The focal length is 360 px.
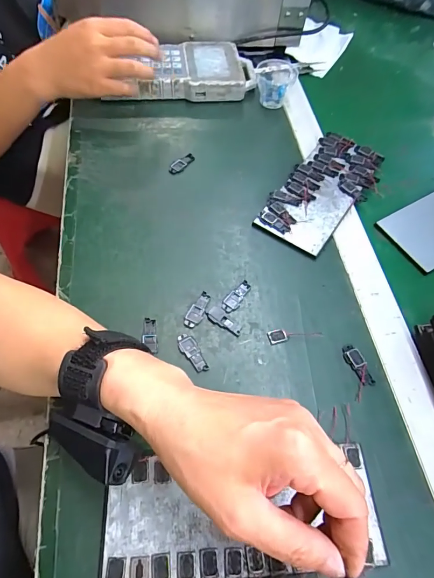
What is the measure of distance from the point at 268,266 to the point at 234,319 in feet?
0.248

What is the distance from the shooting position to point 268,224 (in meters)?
0.404

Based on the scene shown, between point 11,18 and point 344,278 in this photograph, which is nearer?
point 344,278

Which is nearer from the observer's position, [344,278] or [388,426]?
[388,426]

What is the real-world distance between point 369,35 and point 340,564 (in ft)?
2.934

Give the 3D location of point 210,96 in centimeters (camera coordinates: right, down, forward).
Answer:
(-1.0, -27.3, 50.5)

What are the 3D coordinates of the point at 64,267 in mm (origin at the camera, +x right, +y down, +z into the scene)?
(-156, -22, 368)

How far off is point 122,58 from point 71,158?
5.10 inches

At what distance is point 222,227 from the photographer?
40.5cm

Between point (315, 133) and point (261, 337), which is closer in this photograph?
point (261, 337)

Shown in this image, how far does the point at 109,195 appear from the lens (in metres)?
0.420

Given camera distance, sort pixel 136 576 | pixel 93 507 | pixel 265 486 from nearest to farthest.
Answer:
pixel 265 486
pixel 136 576
pixel 93 507

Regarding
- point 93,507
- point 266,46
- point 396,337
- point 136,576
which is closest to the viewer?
point 136,576

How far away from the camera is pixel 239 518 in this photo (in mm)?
176

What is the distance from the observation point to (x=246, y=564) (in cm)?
25.0

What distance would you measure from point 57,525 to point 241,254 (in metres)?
0.286

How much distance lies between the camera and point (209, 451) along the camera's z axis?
183 mm

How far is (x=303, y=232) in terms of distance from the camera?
40.0 centimetres

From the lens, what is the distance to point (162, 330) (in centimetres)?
33.9

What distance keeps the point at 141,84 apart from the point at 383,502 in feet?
1.772

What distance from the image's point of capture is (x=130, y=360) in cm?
23.2

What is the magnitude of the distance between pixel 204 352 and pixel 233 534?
0.566 ft

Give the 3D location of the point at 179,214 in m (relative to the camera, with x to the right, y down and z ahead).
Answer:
(-0.044, -0.086, 0.414)
